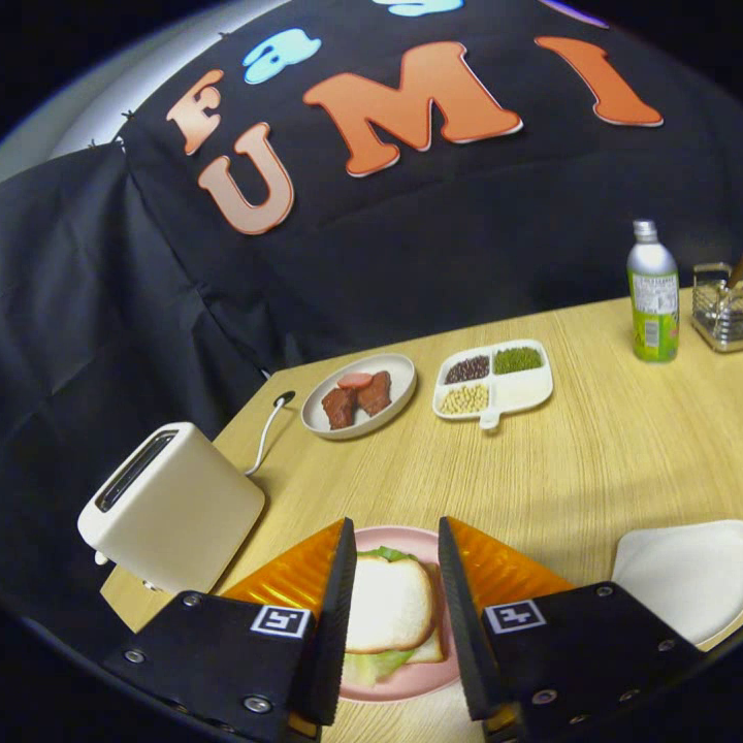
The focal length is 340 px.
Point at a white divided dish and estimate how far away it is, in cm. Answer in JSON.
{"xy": [520, 388], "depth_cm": 40.9}
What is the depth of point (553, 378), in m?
0.414
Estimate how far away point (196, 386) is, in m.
0.994
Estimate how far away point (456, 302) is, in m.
0.710
